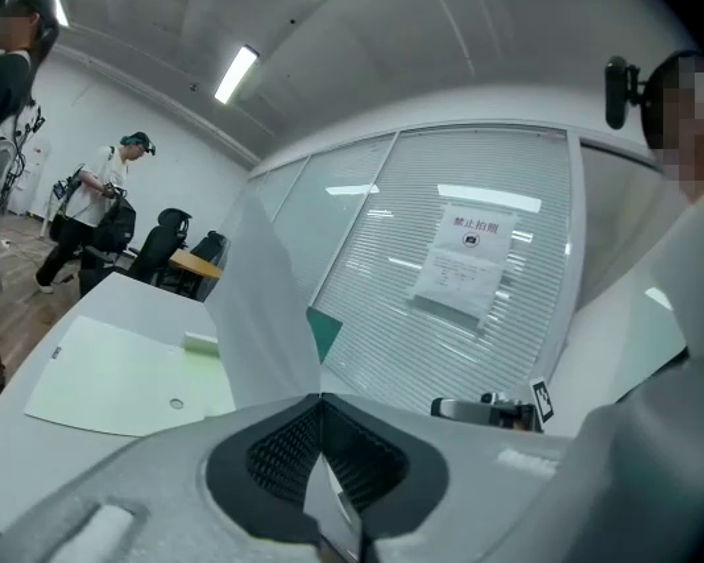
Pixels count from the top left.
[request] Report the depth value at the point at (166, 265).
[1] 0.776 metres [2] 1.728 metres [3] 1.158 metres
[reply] 3
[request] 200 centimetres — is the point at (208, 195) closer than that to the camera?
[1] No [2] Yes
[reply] 1
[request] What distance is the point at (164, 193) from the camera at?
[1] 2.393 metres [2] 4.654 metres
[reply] 1
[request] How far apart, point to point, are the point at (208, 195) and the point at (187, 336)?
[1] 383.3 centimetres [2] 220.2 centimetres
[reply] 1
